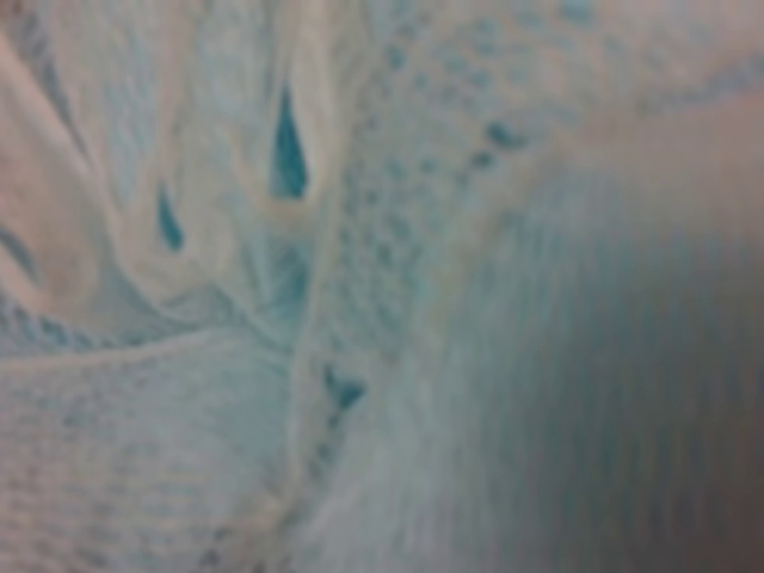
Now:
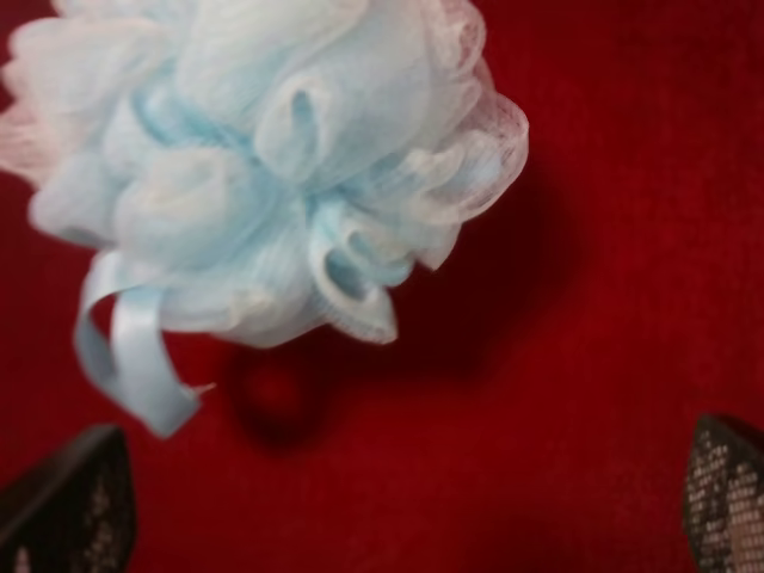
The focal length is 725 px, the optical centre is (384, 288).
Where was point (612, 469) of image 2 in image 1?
out of view
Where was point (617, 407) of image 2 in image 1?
out of view
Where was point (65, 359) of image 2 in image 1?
out of view
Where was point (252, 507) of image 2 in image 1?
out of view
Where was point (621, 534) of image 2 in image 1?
out of view
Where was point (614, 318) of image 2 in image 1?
out of view
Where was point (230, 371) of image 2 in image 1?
out of view
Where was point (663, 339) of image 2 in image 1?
out of view
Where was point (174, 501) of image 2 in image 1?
out of view
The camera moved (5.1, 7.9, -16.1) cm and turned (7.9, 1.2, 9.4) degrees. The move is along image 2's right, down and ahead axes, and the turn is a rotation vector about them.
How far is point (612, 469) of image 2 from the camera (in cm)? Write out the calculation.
Same point in image 1: out of view, so can't triangulate
Depth ≈ 31.3 cm
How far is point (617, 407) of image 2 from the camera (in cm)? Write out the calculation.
Same point in image 1: out of view, so can't triangulate
Depth ≈ 31.5 cm
